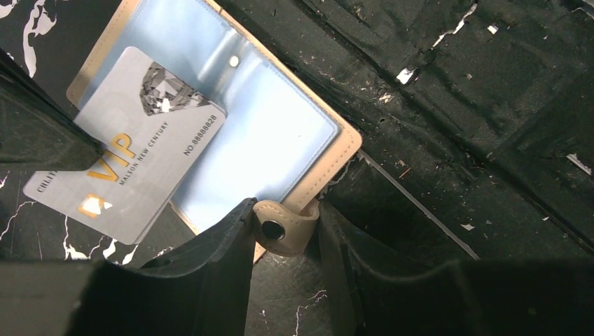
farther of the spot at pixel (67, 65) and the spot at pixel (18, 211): The spot at pixel (18, 211)
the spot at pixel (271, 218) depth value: 13.3 centimetres
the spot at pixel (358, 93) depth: 14.9 centimetres
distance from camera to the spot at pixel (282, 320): 16.7 centimetres
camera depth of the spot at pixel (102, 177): 14.4 centimetres
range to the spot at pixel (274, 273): 16.5 centimetres
